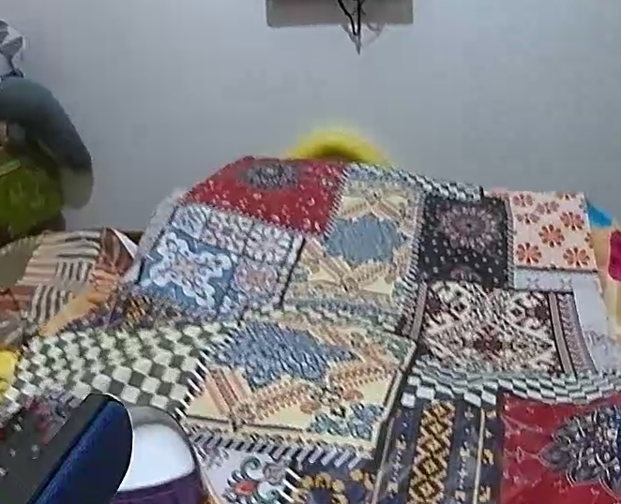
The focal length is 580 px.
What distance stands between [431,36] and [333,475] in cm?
135.6

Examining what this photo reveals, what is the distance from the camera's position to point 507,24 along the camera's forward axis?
1421mm

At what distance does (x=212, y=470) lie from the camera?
430 millimetres

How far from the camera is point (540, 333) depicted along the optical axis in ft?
2.265

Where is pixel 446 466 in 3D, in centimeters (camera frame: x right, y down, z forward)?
(9.8, 16.0, 40.1)

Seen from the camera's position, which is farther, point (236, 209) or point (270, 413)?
point (236, 209)

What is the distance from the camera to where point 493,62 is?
1474mm

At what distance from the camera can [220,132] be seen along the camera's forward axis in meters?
1.760

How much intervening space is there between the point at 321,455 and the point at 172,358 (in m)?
0.180

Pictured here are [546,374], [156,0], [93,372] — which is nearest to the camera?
[93,372]

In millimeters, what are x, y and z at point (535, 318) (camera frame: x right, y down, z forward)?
(293, 88, 719)

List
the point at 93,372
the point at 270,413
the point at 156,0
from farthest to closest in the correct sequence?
1. the point at 156,0
2. the point at 93,372
3. the point at 270,413

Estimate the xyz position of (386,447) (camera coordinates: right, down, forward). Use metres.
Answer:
(0.056, 0.148, 0.419)

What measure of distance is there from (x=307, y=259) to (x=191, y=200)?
0.725 feet

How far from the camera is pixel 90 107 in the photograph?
1827 mm

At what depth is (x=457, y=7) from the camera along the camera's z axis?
4.715 feet

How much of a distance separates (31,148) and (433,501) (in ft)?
5.834

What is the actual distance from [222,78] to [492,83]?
2.594ft

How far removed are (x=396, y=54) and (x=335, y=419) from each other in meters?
1.298

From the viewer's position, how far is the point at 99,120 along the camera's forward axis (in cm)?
184.1

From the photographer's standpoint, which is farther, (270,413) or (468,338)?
(468,338)

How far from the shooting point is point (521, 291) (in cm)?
77.0
